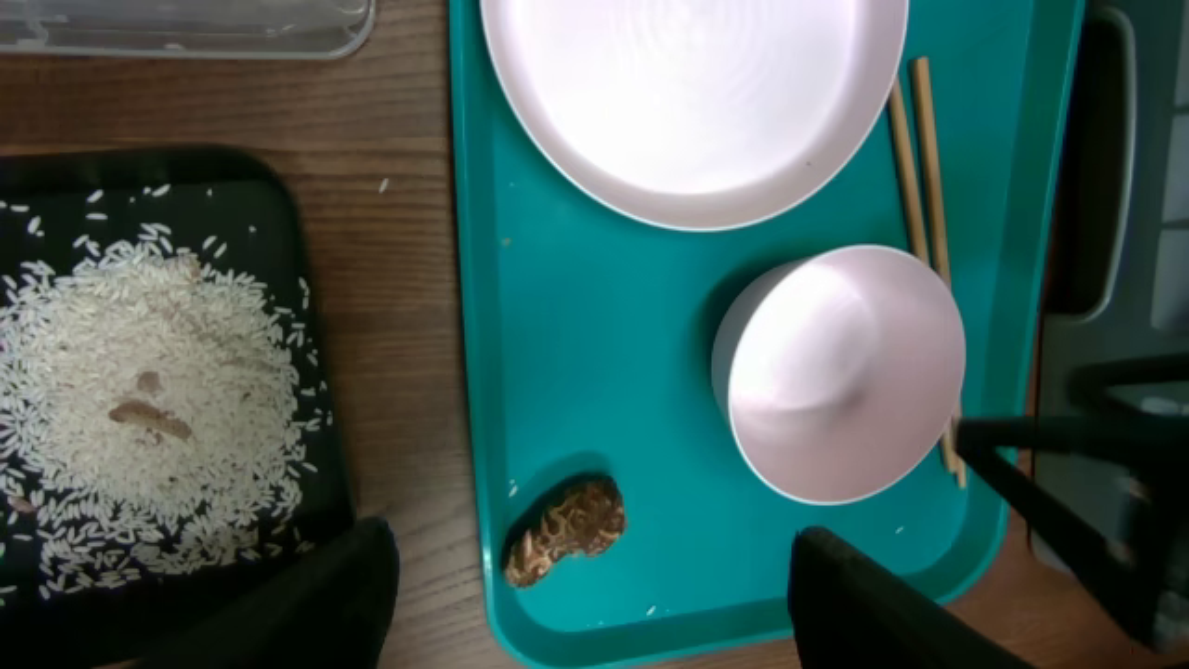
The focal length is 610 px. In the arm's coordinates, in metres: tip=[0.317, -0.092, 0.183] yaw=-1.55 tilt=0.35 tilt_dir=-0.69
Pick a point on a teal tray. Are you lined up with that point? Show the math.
Teal tray: pixel (601, 294)
Spot straight below the gripper: (497, 331)
Offset right in the picture ≈ 0.049 m
Offset up in the picture ≈ 0.016 m
Picture right, in the arm's axes = (cos(yaw), sin(yaw)) = (cos(-1.55), sin(-1.55)) = (0.021, -1.000)
Picture up, in the arm's axes = (-sin(yaw), cos(yaw)) = (1.000, 0.021)
Move = offset right × picture right + offset up × picture up = 0.049 × (0.021, -1.000) + 0.016 × (1.000, 0.021) = (0.017, -0.049) m
New position = tip + move = (0.317, -0.092) + (0.017, -0.049) = (0.334, -0.141) m
Distance to move = √(0.017² + (-0.049)²) = 0.052 m
Lined up (within 0.02 m)? 0.052 ≥ 0.02, so no
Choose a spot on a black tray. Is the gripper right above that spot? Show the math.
Black tray: pixel (97, 625)
Spot straight below the gripper: (497, 331)
Offset right in the picture ≈ -0.174 m
Offset up in the picture ≈ -0.120 m
Picture right, in the arm's axes = (cos(yaw), sin(yaw)) = (cos(-1.55), sin(-1.55)) = (0.021, -1.000)
Picture up, in the arm's axes = (-sin(yaw), cos(yaw)) = (1.000, 0.021)
Move = offset right × picture right + offset up × picture up = -0.174 × (0.021, -1.000) + (-0.120) × (1.000, 0.021) = (-0.124, 0.171) m
New position = tip + move = (0.317, -0.092) + (-0.124, 0.171) = (0.193, 0.079) m
Distance to move = √((-0.124)² + 0.171²) = 0.211 m
Lined up (within 0.02 m)? 0.211 ≥ 0.02, so no
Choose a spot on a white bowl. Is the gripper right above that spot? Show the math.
White bowl: pixel (840, 342)
Spot straight below the gripper: (497, 331)
Offset right in the picture ≈ 0.181 m
Offset up in the picture ≈ -0.013 m
Picture right, in the arm's axes = (cos(yaw), sin(yaw)) = (cos(-1.55), sin(-1.55)) = (0.021, -1.000)
Picture up, in the arm's axes = (-sin(yaw), cos(yaw)) = (1.000, 0.021)
Move = offset right × picture right + offset up × picture up = 0.181 × (0.021, -1.000) + (-0.013) × (1.000, 0.021) = (-0.009, -0.181) m
New position = tip + move = (0.317, -0.092) + (-0.009, -0.181) = (0.308, -0.273) m
Distance to move = √((-0.009)² + (-0.181)²) = 0.181 m
Lined up (within 0.02 m)? 0.181 ≥ 0.02, so no
